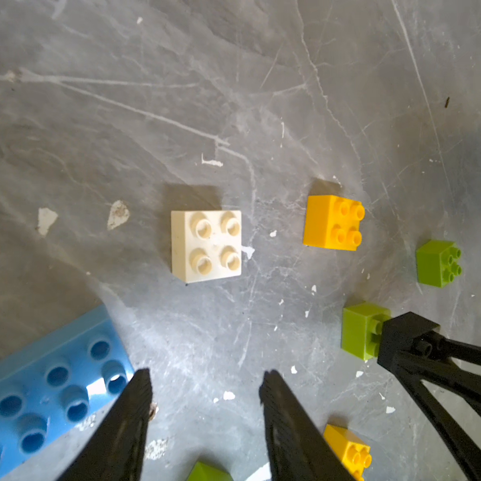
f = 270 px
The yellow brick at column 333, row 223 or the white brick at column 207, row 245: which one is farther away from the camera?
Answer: yellow brick
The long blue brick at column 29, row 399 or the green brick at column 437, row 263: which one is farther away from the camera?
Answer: green brick
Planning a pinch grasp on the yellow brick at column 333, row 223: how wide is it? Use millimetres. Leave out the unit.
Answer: 35
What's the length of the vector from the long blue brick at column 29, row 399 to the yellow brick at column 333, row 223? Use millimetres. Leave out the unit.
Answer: 175
